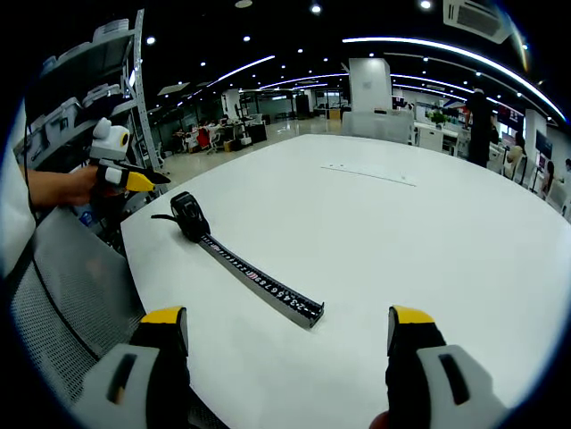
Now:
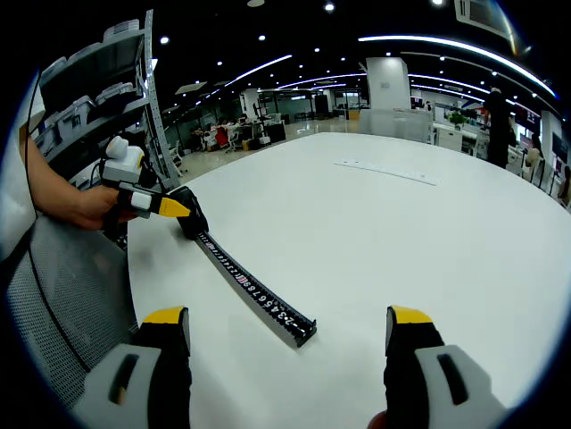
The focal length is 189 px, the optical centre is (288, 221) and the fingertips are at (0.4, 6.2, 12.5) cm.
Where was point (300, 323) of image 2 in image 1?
[310, 307]
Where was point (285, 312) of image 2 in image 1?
[296, 299]
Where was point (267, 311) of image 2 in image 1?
[280, 300]
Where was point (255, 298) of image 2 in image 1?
[267, 290]
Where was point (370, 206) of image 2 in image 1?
[359, 206]
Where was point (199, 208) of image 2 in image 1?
[201, 213]
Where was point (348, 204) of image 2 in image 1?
[338, 205]
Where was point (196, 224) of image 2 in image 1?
[198, 228]
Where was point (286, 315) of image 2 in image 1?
[297, 302]
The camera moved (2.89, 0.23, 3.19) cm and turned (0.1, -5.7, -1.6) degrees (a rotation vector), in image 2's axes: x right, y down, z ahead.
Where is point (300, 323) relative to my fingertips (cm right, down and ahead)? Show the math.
Match in image 1: (310, 307)
Lens distortion: large, but it has little effect on this depth
Corrected for the turn = (310, 307) rotated by (-0.1, 5.7, 1.6) degrees = (327, 310)
Disparity in x = 327 - 300 = 27 px
Pixels from centre = 327 - 288 = 39 px
Depth = (focal length * move right - pixels from centre * move ahead) / disparity = (189 * 2.89 - 39 * 3.19) / 27 = (546.21 - 124.41) / 27 = 421.8 / 27 = 15.6 cm
Right of the camera ≈ 1.1 cm
Down from the camera ≈ 9.4 cm
From the fingertips = (right, down, depth) - fingertips = (1.1, 9.4, 15.6) - (0.4, 6.2, 12.5) = (0.7, 3.2, 3.1) cm
Between the fingers? no
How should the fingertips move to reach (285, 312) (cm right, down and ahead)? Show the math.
Match in image 1: (296, 299)
Lens distortion: small
Corrected for the turn = (296, 299) rotated by (-0.1, 5.7, 1.6) degrees = (313, 301)
Disparity in x = 313 - 285 = 28 px
Pixels from centre = 313 - 288 = 25 px
Depth = (focal length * move right - pixels from centre * move ahead) / disparity = (189 * 2.89 - 25 * 3.19) / 28 = (546.21 - 79.75) / 28 = 466.46 / 28 = 16.7 cm
Right of the camera ≈ -0.3 cm
Down from the camera ≈ 8.8 cm
From the fingertips = (right, down, depth) - fingertips = (-0.3, 8.8, 16.7) - (0.4, 6.2, 12.5) = (-0.7, 2.6, 4.2) cm
Between the fingers? no
